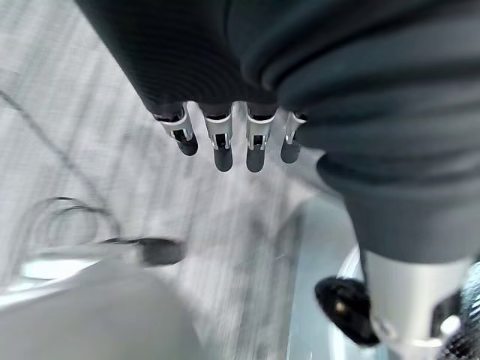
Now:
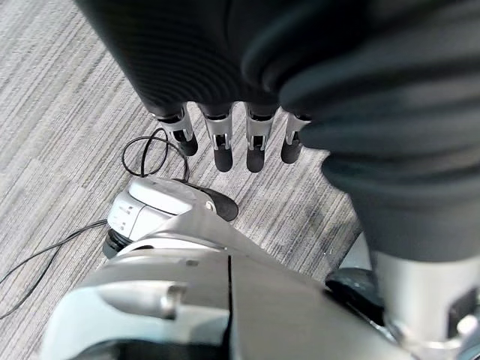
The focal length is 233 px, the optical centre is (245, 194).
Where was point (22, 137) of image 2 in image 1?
out of view
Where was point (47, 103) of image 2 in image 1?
out of view
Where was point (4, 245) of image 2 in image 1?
out of view
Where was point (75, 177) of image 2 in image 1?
out of view
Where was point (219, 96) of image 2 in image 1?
on the gripper
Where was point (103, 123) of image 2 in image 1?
out of view
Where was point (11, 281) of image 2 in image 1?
out of view
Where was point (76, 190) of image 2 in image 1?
out of view
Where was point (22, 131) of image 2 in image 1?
out of view
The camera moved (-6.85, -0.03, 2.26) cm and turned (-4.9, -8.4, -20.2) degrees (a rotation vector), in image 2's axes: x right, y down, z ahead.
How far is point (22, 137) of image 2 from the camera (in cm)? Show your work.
In image 1: out of view, so can't triangulate
Depth by eye ~ 50.3 cm
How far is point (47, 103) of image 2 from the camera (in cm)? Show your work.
In image 1: out of view, so can't triangulate
Depth by eye ~ 50.2 cm
